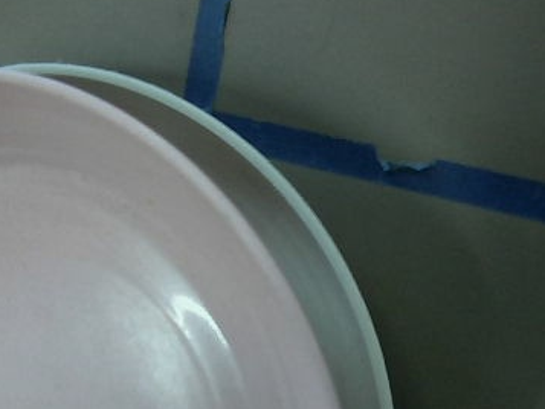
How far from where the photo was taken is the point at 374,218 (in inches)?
7.72

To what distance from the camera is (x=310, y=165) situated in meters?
0.201

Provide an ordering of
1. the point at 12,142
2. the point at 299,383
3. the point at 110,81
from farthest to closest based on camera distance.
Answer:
the point at 110,81 > the point at 12,142 > the point at 299,383

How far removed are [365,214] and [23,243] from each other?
93mm

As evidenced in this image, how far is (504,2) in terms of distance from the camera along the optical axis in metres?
0.182

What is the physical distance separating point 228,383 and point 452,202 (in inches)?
3.00

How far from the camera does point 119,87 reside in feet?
0.680

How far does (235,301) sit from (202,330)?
1.4cm

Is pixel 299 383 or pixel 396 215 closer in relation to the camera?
pixel 299 383

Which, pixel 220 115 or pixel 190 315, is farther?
pixel 220 115

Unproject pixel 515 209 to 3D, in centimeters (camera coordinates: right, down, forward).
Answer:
(6.4, 0.1, 18.4)

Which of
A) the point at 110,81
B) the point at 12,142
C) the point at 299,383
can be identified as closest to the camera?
the point at 299,383

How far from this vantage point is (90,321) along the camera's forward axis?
0.185 m

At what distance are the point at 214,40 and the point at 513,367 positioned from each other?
0.124 m

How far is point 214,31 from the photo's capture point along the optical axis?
20.7cm

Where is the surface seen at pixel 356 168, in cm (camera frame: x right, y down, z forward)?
(2.3, -1.0, 19.7)

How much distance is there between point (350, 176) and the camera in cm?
19.8

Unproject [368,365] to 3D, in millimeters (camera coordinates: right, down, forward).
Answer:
(24, 40, 171)

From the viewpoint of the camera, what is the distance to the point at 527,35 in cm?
18.1

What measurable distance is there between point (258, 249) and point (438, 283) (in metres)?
0.061

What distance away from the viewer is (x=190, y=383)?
0.176 metres

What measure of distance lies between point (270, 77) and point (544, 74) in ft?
0.239

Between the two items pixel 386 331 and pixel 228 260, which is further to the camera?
pixel 386 331
